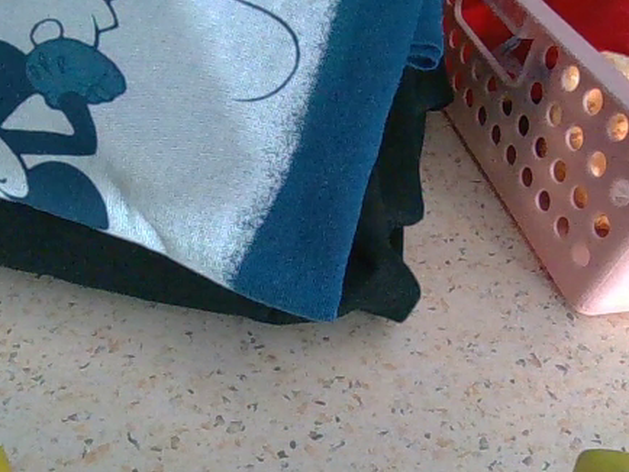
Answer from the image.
the surface at x=510, y=210 depth (mm) = 256
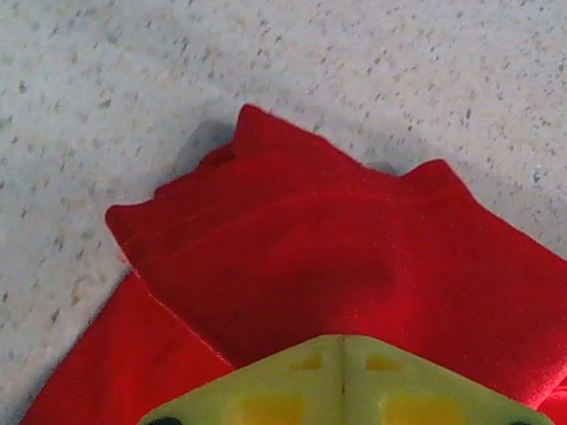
the surface at x=200, y=137 depth (mm) = 223
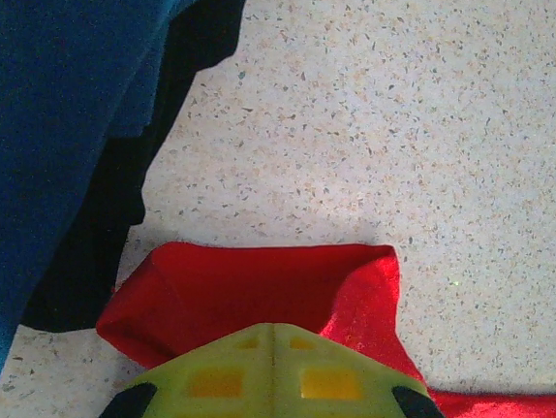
the surface at x=285, y=161 depth (mm) = 192
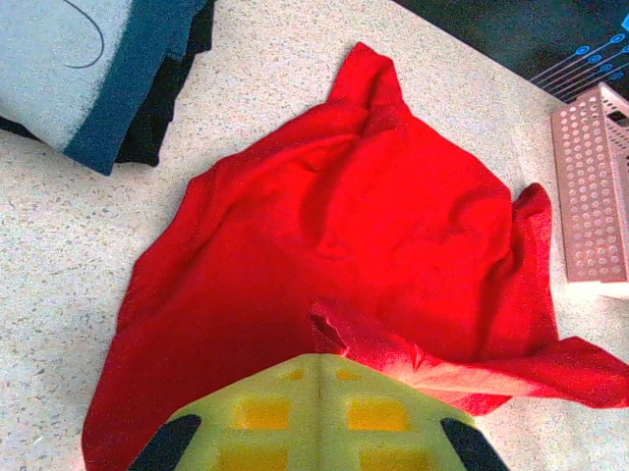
the surface at x=353, y=130 depth (mm) = 403
